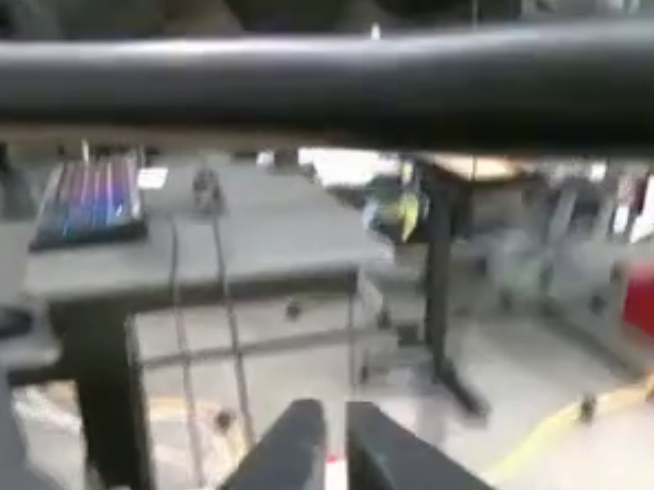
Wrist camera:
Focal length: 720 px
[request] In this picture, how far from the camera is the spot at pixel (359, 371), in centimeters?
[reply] It's about 265.4 cm away.
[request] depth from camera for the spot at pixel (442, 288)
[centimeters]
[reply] I'd say 258.5 cm.
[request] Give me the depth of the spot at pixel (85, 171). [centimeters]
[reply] 122.8 cm or so.
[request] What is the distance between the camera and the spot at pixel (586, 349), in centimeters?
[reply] Estimated at 282.2 cm.
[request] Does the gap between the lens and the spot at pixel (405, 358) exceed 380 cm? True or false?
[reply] False.
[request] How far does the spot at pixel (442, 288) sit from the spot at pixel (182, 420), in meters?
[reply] About 1.026 m.
